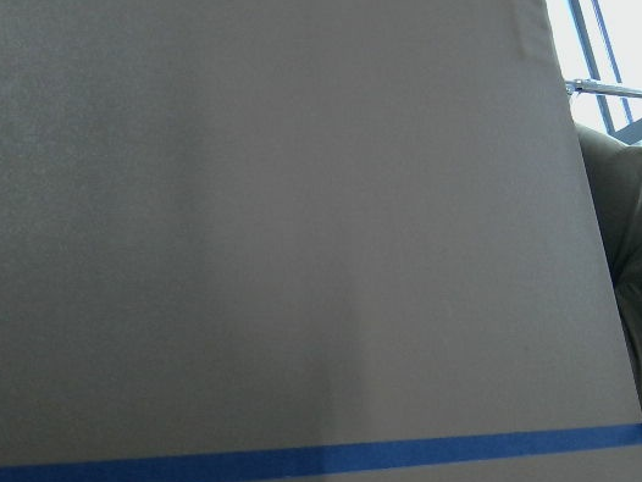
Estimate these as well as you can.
[request] Judge whether the spot at pixel column 352, row 188 lies more than 40 centimetres away from the camera. Format: JSON
[reply] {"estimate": false}
[request] Would you say the spot at pixel column 277, row 300 or the spot at pixel column 331, row 6 is farther from the camera? Format: JSON
[reply] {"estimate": "spot at pixel column 331, row 6"}
[request] The spot at pixel column 569, row 330 and the spot at pixel column 255, row 283: which one is nearer to the camera? Format: JSON
[reply] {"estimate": "spot at pixel column 255, row 283"}
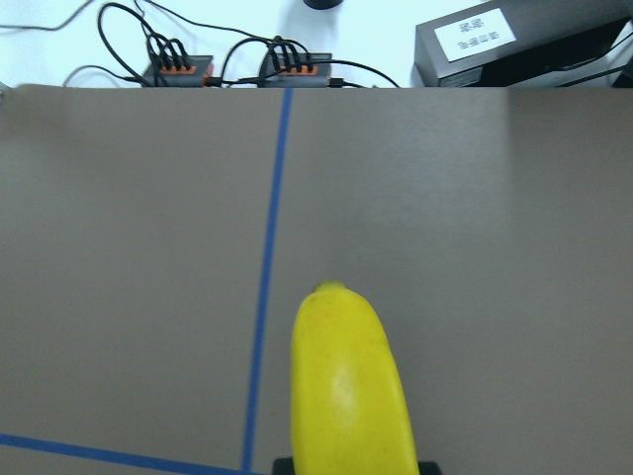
[request] Judge whether the spot at pixel column 155, row 312 lies more than 100 centimetres away from the camera. Format: JSON
[reply] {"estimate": false}
[request] Would you say the spot at pixel column 126, row 75 or the spot at pixel column 377, row 432 is farther from the camera? Format: JSON
[reply] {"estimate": "spot at pixel column 126, row 75"}
[request] The spot at pixel column 370, row 315 and the spot at pixel column 45, row 252: which one is nearer to the camera? Format: JSON
[reply] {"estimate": "spot at pixel column 370, row 315"}
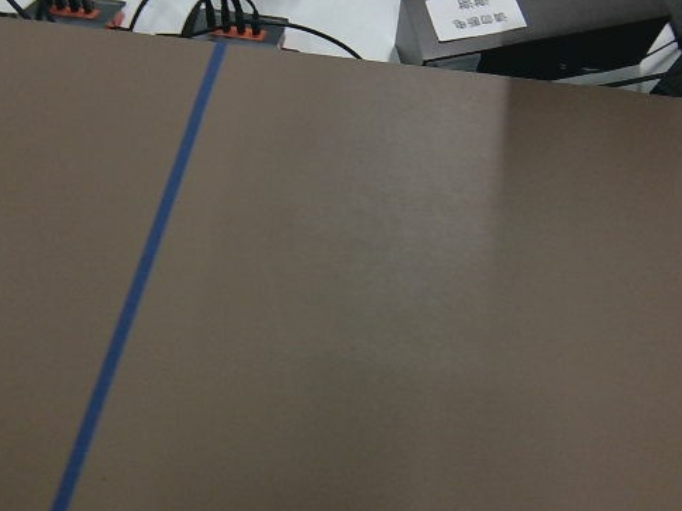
[request] Judge whether the spot at pixel column 7, row 444 lies more than 59 centimetres away from the camera. Format: JSON
[reply] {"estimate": false}
